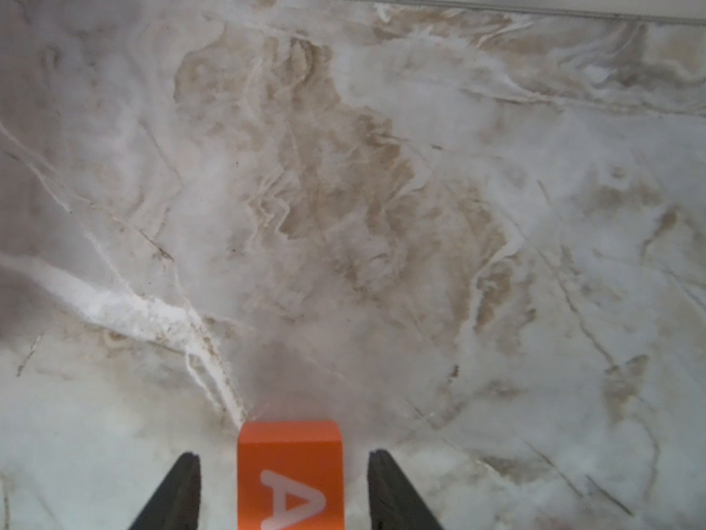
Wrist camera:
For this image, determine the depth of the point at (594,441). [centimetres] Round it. It's 13 centimeters away.
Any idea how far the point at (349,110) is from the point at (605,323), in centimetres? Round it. Straight line: 11 centimeters.
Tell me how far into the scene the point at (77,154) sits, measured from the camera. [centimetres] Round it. Approximately 11 centimeters.
